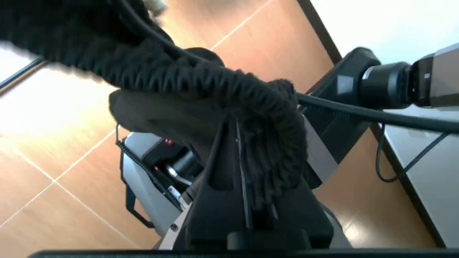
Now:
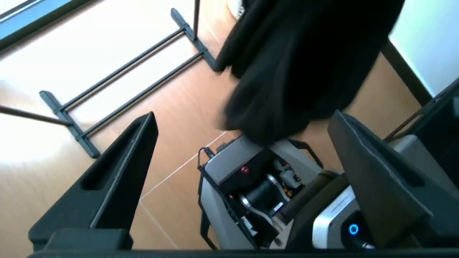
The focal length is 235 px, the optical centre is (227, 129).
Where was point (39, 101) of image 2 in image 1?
out of view
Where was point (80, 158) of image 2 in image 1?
out of view
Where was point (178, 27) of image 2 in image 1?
out of view
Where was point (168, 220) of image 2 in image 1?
[94, 197]
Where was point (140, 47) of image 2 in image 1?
out of view
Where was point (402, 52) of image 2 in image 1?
[323, 16]
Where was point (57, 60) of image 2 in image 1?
out of view
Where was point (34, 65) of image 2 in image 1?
out of view
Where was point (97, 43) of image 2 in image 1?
out of view
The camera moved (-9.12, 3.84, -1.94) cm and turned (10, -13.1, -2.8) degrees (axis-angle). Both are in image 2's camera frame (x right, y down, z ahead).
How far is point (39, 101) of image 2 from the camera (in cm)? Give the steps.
In image 1: out of view, so can't triangulate
Depth by eye ≈ 104.8 cm
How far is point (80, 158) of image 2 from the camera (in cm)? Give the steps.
In image 1: out of view, so can't triangulate
Depth by eye ≈ 105.4 cm
